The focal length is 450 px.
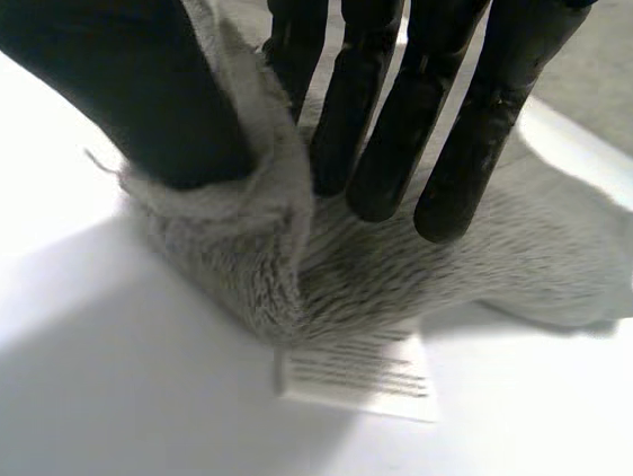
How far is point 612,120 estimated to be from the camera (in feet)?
2.054

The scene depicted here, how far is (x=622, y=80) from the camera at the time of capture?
604mm

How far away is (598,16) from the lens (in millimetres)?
592

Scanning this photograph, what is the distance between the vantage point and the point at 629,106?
61.1 centimetres

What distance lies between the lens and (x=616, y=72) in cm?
60.4

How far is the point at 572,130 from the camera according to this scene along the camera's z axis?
0.618 m

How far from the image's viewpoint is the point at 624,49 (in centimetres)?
59.1

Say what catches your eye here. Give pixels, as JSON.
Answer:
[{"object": "white tag", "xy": [359, 375]}]

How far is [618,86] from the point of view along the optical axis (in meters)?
0.608
